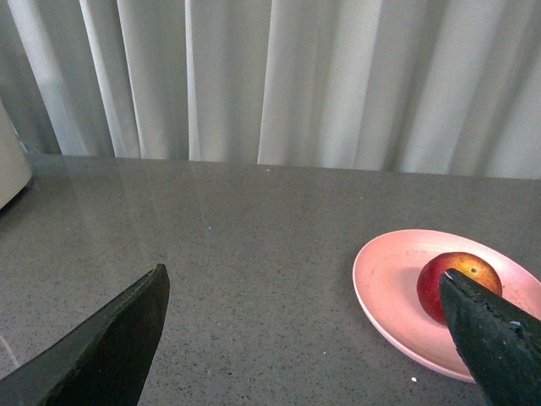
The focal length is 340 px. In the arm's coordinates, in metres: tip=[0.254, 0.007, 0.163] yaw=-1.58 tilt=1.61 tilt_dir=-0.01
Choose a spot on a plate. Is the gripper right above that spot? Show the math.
Plate: pixel (387, 266)
Where the gripper would land: below the image
Offset right in the image ~ 0.157 m
Offset up in the image ~ 0.284 m
Image right, in the arm's axes = (cos(yaw), sin(yaw)) = (cos(-1.58), sin(-1.58)) = (-0.009, -1.000)
Image up, in the arm's axes = (-sin(yaw), cos(yaw)) = (1.000, -0.009)
Move = offset right * image right + offset up * image up = 0.157 * (-0.009, -1.000) + 0.284 * (1.000, -0.009) = (0.283, -0.160) m
Target = tip + move = (0.254, 0.007) + (0.283, -0.160) = (0.537, -0.153) m
Length of the move = sqrt(0.283**2 + (-0.160)**2) = 0.325 m
Lined up (within 0.02 m)? 0.325 >= 0.02, so no
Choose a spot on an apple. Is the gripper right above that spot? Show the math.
Apple: pixel (467, 262)
Where the gripper would land: below the image
Offset right in the image ~ 0.206 m
Offset up in the image ~ 0.206 m
Image right, in the arm's axes = (cos(yaw), sin(yaw)) = (cos(-1.58), sin(-1.58)) = (-0.009, -1.000)
Image up, in the arm's axes = (-sin(yaw), cos(yaw)) = (1.000, -0.009)
Move = offset right * image right + offset up * image up = 0.206 * (-0.009, -1.000) + 0.206 * (1.000, -0.009) = (0.204, -0.208) m
Target = tip + move = (0.254, 0.007) + (0.204, -0.208) = (0.458, -0.201) m
Length of the move = sqrt(0.204**2 + (-0.208)**2) = 0.291 m
Lined up (within 0.02 m)? 0.291 >= 0.02, so no
